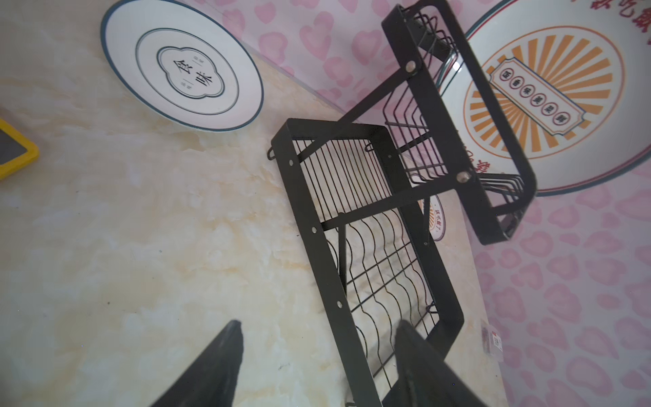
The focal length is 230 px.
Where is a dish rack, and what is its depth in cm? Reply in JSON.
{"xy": [360, 174], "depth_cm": 48.4}
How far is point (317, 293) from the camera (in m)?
0.35
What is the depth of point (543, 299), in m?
0.63
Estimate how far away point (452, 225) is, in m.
0.72
